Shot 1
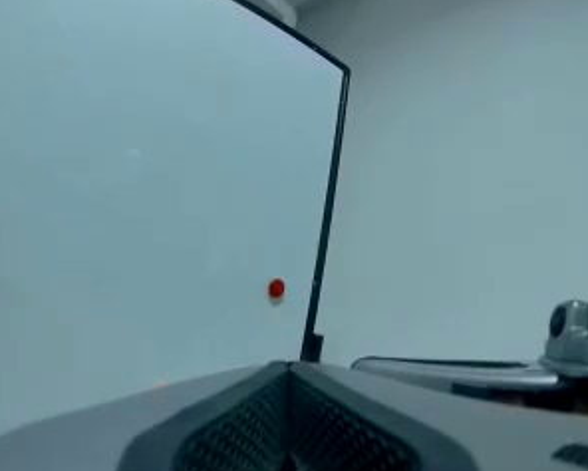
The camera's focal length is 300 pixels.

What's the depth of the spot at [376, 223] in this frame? 1308 mm
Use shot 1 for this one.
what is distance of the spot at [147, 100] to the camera 368 mm
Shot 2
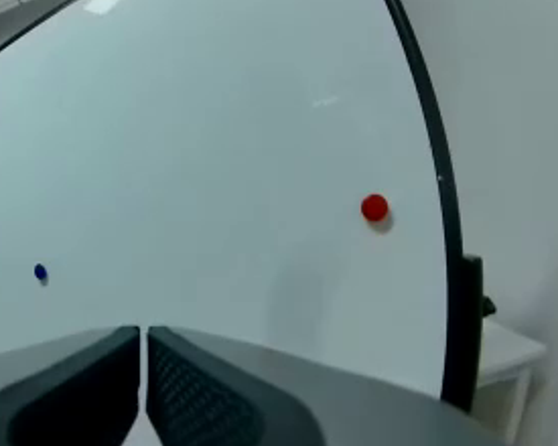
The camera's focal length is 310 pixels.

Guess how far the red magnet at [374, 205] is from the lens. 366 mm
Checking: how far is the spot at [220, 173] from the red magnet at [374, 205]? 186 mm
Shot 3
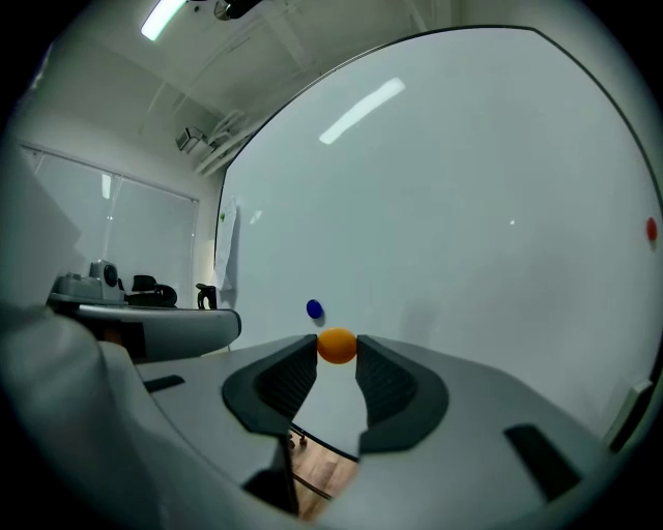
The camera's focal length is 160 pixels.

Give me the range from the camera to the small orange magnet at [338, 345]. 96 mm
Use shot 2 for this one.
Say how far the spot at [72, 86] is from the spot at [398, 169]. 528 mm
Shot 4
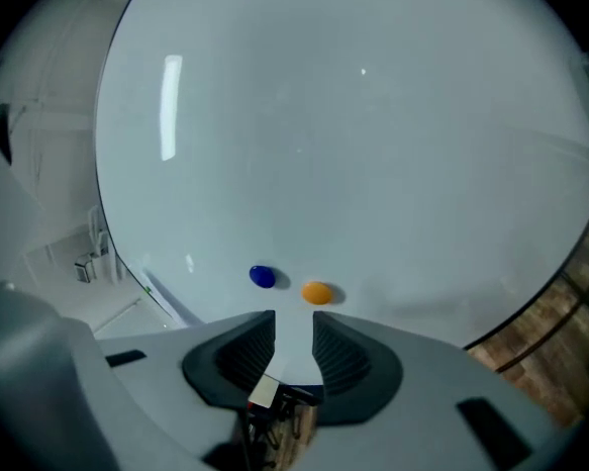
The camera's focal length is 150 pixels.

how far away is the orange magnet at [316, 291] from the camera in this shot 141 mm
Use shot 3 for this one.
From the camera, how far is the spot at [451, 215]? 137 mm
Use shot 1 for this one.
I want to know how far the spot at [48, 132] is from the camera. 293 mm
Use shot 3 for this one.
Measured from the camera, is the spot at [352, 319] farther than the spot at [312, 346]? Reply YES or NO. YES
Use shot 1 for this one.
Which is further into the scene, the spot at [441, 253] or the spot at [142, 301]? the spot at [441, 253]
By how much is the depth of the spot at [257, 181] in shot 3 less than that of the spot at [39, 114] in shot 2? 68 mm
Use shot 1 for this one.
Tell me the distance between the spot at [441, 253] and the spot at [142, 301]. 1073 mm
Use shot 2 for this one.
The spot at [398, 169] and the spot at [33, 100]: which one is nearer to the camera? the spot at [398, 169]
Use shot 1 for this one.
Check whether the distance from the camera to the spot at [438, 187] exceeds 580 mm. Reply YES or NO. YES
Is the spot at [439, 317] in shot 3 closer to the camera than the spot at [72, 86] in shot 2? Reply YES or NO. YES
